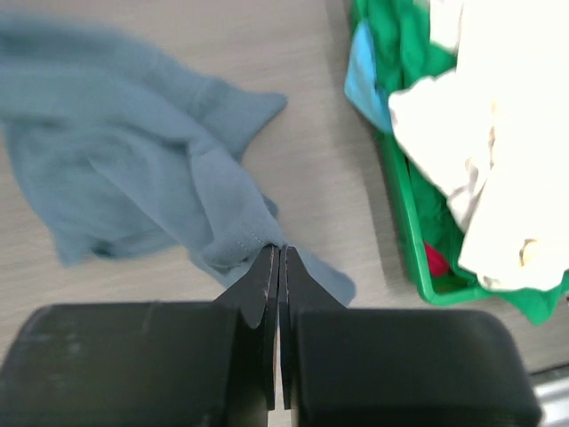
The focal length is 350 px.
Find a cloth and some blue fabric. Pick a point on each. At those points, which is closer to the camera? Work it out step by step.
Cloth: at (400, 26), depth ≈ 30.2 cm
Blue fabric: at (127, 141), depth ≈ 35.3 cm
Comparison: 30.2 < 35.3
Closer to the camera: cloth
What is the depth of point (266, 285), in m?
0.099
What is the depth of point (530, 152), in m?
0.259
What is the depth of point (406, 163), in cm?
34.2
